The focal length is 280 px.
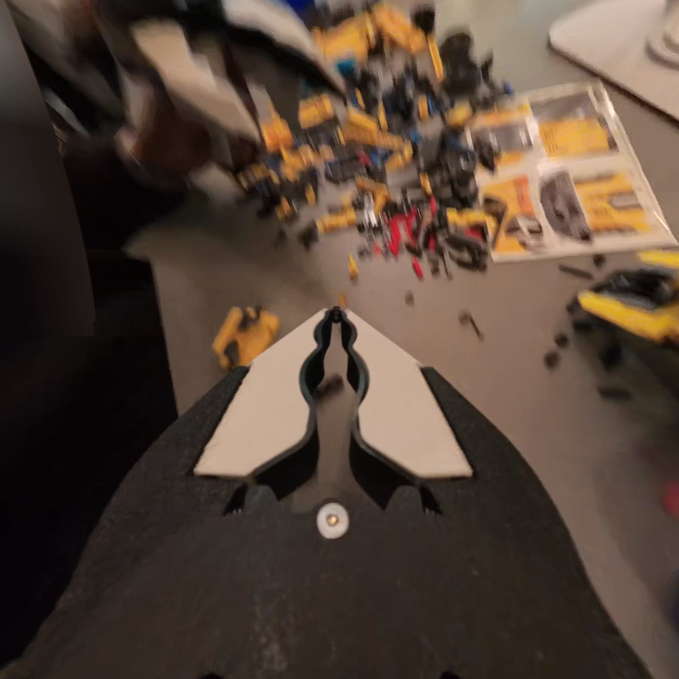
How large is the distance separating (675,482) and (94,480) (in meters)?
0.39

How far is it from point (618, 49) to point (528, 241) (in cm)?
24.5

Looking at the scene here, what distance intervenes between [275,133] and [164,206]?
0.496 feet

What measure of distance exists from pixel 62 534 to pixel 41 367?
12.0 cm

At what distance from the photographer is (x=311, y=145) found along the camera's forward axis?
313 mm

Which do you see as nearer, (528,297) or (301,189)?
(528,297)

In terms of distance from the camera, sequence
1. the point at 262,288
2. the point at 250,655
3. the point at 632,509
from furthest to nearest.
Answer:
1. the point at 262,288
2. the point at 632,509
3. the point at 250,655

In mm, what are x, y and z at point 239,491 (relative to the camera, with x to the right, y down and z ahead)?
(-21, 32, 61)

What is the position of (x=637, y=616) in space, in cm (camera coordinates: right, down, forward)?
(16.2, 15.1, 15.5)

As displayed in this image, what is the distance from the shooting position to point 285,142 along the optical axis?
324 millimetres

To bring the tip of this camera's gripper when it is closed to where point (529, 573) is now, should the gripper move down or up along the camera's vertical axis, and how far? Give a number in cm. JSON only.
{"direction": "down", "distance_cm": 5.2}

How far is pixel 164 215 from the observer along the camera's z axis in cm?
32.7

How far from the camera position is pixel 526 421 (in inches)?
7.63

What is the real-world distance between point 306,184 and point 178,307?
178 mm

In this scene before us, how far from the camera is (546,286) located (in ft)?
0.73

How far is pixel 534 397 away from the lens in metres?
0.20

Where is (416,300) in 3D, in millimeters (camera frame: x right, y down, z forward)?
(64, -33, 237)

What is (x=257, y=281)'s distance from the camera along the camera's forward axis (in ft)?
0.89

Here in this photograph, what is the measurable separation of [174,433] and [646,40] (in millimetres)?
511

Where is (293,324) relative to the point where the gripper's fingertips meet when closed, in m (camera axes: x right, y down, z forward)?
(-0.040, 0.001, 0.097)

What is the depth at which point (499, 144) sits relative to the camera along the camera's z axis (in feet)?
0.90

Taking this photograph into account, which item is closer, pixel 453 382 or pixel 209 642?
pixel 209 642

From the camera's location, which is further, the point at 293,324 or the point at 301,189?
the point at 301,189

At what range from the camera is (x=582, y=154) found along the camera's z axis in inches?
10.03

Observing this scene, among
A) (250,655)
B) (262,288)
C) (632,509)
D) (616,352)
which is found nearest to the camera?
(250,655)

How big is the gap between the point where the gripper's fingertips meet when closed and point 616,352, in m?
0.19

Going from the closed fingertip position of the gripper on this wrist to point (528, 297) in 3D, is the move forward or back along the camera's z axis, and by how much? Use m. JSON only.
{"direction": "forward", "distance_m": 0.068}
